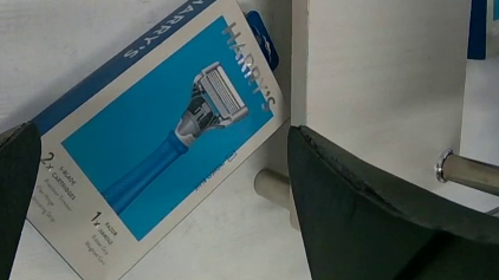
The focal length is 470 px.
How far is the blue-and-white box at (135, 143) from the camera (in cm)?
29.9
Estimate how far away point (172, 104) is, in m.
0.299
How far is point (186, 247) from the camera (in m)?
0.363
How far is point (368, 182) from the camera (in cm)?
9.5
